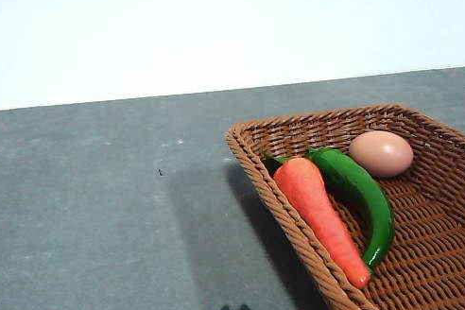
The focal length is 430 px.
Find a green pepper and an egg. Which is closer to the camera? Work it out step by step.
Green pepper: pixel (364, 194), depth ≈ 34.7 cm
Egg: pixel (381, 153), depth ≈ 40.3 cm
Compare the depths: 34.7 < 40.3
Closer: green pepper
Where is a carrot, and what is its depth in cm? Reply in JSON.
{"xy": [319, 214], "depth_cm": 31.7}
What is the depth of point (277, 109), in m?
0.647
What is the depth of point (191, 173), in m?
0.477
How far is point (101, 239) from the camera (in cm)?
37.4
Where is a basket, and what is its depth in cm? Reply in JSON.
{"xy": [456, 308], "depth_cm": 27.5}
